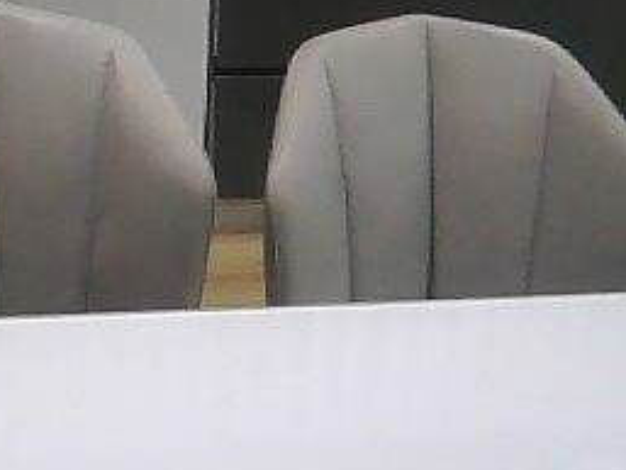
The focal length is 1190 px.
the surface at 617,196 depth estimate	1.43 m.
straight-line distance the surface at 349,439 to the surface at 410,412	0.06 m.
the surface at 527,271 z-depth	1.48 m.
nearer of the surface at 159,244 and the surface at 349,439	The surface at 349,439.
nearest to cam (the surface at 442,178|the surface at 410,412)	The surface at 410,412.
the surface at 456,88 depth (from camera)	1.48 m.
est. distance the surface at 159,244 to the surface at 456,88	0.42 m.
